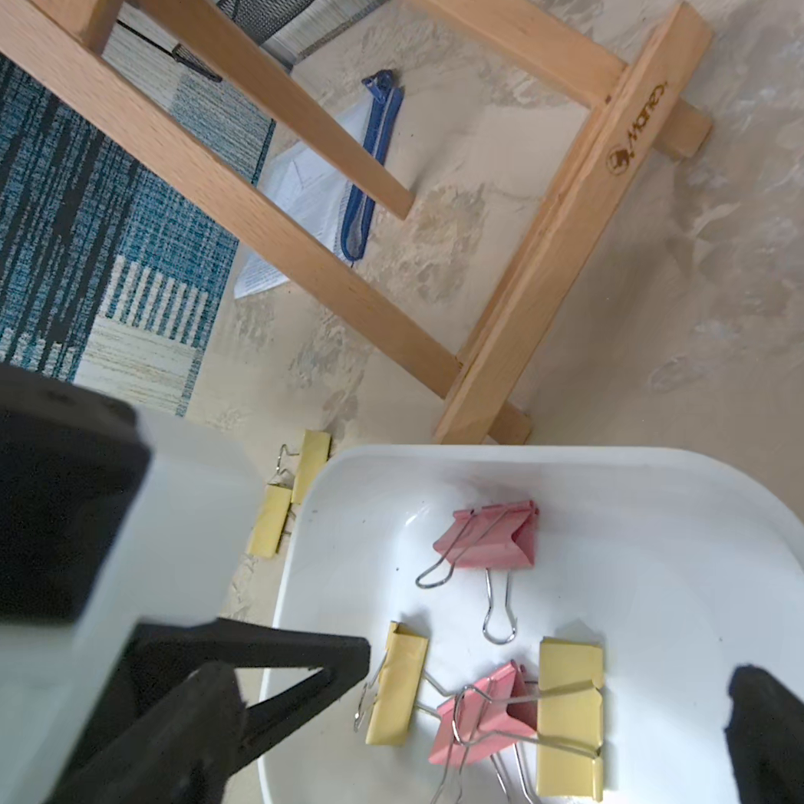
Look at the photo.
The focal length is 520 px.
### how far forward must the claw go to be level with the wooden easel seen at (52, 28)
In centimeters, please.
14.2 cm from the fingertips.

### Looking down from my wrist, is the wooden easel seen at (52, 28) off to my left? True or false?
True.

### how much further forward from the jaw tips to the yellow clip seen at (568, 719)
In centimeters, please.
7.0 cm ahead.

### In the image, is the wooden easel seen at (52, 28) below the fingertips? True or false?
False.

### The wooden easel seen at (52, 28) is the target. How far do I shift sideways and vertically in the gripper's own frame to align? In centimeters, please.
Shift 14.4 cm left and 11.6 cm up.

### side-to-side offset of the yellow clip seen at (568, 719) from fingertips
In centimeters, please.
From here, 3.4 cm right.

